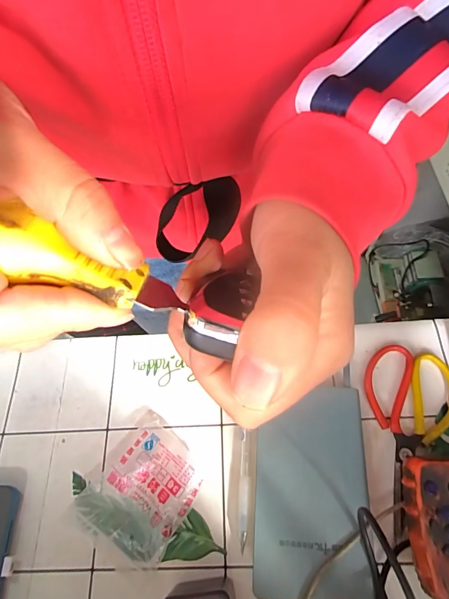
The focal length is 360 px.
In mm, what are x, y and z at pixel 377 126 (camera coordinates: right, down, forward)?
(53, -60, 126)

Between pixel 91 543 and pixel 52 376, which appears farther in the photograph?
pixel 52 376

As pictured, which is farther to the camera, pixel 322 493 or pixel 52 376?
pixel 52 376

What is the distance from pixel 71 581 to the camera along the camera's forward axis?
31.7 cm

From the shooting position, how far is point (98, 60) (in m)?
0.123

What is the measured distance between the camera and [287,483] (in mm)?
329

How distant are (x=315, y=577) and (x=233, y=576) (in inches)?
2.72

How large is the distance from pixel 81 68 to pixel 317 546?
1.182 ft

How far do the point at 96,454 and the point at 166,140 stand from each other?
1.052 feet

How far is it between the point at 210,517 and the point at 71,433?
0.535ft

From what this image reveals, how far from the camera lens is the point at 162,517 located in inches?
12.55

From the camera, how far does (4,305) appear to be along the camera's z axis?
0.295ft

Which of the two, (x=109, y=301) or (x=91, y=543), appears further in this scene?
(x=91, y=543)

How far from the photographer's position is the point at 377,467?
1.119 feet

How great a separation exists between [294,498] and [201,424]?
0.360 ft

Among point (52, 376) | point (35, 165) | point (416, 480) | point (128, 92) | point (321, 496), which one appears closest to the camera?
point (35, 165)

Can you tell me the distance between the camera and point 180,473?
0.326 m

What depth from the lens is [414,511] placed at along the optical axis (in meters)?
0.286

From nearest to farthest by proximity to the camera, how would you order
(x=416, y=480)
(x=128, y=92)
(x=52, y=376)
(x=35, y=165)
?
(x=35, y=165), (x=128, y=92), (x=416, y=480), (x=52, y=376)

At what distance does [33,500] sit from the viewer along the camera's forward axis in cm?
34.6

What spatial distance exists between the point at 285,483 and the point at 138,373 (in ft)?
0.612

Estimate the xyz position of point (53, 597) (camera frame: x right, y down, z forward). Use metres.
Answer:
(-0.148, 0.257, 0.313)

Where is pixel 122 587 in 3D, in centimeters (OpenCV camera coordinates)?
(-8.7, 24.6, 30.9)
